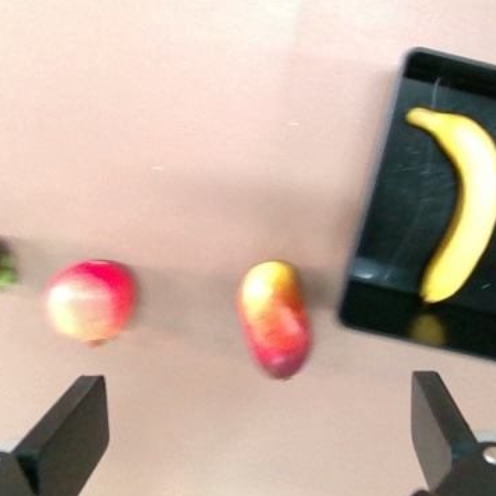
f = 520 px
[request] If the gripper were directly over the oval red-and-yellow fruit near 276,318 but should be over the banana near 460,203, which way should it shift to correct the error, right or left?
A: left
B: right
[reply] B
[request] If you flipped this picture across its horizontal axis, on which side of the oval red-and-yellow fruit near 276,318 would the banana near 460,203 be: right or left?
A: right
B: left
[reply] A
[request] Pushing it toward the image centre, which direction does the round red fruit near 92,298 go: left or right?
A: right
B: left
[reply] A
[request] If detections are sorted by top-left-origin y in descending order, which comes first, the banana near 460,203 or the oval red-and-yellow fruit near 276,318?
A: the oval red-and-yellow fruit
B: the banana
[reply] A
